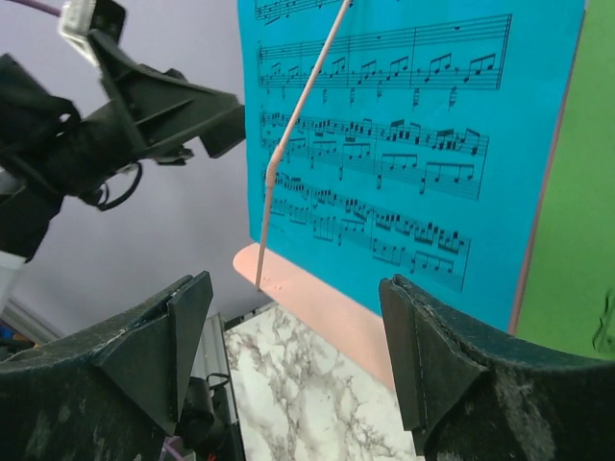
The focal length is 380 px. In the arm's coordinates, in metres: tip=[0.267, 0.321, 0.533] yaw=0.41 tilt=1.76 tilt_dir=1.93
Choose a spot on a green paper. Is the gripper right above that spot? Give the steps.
Green paper: pixel (567, 307)
Going straight down, the gripper lands: below the picture
Error right in the picture ≈ 0.092 m
Error up in the picture ≈ -0.021 m (as if seen from straight overhead; perspective puts the point's pixel above the landing spot)
Picture right, in the arm's axes = (cos(yaw), sin(yaw)) = (cos(0.41), sin(0.41)) = (0.917, 0.399)
Picture up, in the arm's axes = (-sin(yaw), cos(yaw)) = (-0.399, 0.917)
Move = error right × picture right + error up × picture up = 0.092 × (0.917, 0.399) + (-0.021) × (-0.399, 0.917) = (0.093, 0.017) m
Target = tip + move = (0.267, 0.321) + (0.093, 0.017) = (0.360, 0.338) m
Length of the move = √(0.093² + 0.017²) = 0.095 m
Lined up (within 0.02 m)? 0.095 ≥ 0.02, so no
